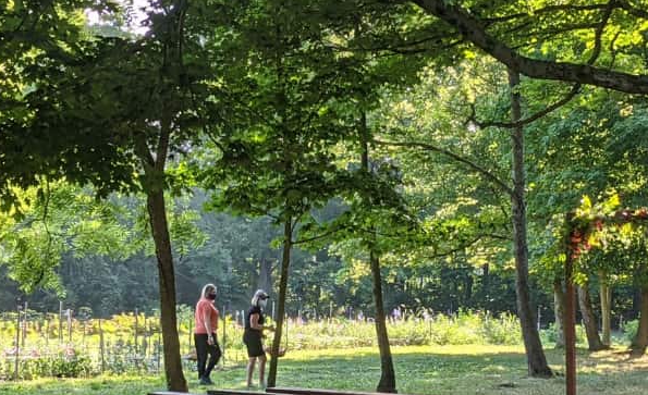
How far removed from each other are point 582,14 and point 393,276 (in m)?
38.1

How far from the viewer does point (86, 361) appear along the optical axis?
2080cm

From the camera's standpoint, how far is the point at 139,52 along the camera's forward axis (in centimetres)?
888

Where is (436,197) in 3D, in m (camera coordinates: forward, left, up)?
(28.97, -2.98, 0.00)

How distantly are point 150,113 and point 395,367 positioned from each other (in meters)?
16.6

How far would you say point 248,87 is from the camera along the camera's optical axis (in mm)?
13404

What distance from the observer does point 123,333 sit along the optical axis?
2825 centimetres

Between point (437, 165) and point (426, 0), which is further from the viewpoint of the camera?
point (437, 165)

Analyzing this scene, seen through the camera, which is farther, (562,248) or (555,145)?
(555,145)

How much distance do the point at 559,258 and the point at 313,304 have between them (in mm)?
44053

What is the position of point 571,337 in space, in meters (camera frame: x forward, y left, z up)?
(12.69, -2.91, -1.65)

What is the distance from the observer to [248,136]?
14.3 meters

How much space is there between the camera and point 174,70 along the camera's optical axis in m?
8.36

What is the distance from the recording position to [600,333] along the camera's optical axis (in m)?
40.7

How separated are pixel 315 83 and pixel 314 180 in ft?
3.71

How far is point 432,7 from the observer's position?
6.99 meters

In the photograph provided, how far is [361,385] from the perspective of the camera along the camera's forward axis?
718 inches

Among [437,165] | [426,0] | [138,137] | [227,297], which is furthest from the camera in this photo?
[227,297]

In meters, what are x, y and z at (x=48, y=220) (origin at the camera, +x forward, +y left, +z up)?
(17.21, 4.20, -0.36)

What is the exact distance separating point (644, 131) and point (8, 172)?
15.3 metres

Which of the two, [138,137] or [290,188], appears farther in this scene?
[290,188]

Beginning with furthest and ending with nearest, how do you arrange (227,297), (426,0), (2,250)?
(227,297), (2,250), (426,0)

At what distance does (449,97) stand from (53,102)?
20175 millimetres
